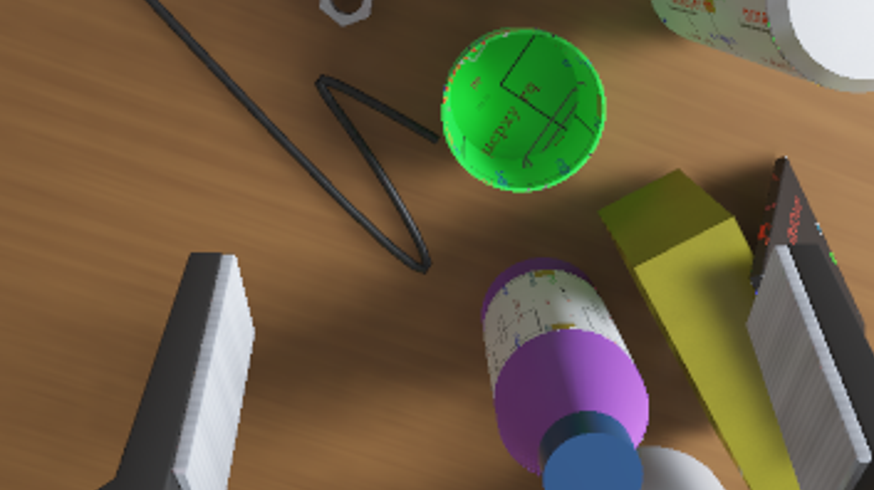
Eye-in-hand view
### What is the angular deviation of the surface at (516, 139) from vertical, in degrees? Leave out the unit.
90

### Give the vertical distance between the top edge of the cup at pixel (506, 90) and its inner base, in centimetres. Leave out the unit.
3.6

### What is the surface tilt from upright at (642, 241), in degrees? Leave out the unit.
0

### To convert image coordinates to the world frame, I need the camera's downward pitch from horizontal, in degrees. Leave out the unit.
71

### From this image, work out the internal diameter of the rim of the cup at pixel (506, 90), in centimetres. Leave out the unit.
5.7

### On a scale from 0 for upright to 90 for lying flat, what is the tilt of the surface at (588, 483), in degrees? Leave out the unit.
90

